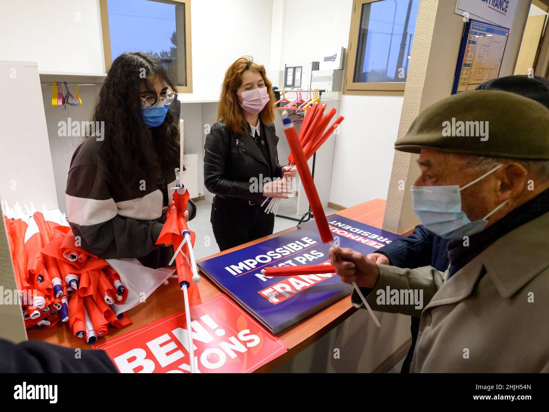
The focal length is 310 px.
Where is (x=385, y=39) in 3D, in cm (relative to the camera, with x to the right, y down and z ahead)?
(147, -220, 410)

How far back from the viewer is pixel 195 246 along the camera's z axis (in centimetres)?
368

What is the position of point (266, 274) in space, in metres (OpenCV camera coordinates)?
(-0.03, 0.28, 1.26)

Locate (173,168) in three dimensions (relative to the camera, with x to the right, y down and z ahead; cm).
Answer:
(-45, -17, 137)

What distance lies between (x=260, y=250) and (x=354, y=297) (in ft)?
1.84

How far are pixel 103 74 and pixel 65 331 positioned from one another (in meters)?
3.41

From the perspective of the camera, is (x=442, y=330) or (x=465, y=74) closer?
(x=442, y=330)

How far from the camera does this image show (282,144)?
479 centimetres

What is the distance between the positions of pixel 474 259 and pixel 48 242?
1.41 meters

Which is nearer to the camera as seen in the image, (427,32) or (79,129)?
(427,32)

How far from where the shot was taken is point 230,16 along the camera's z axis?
181 inches

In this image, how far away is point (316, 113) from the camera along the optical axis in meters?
1.66

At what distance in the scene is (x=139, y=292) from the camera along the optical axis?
43.9 inches

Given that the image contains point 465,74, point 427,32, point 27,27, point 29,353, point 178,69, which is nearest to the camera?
point 29,353

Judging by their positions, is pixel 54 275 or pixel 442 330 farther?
pixel 54 275

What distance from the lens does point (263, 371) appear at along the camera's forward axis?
92 centimetres

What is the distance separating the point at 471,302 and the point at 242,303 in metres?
0.74

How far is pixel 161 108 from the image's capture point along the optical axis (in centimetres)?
124

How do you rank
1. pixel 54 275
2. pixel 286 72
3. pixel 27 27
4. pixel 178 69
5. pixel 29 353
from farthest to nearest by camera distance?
pixel 286 72
pixel 178 69
pixel 27 27
pixel 54 275
pixel 29 353

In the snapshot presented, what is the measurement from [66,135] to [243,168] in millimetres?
2821

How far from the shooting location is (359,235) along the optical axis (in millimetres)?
1805

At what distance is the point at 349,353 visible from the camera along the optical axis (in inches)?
69.5

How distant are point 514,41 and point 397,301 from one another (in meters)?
2.43
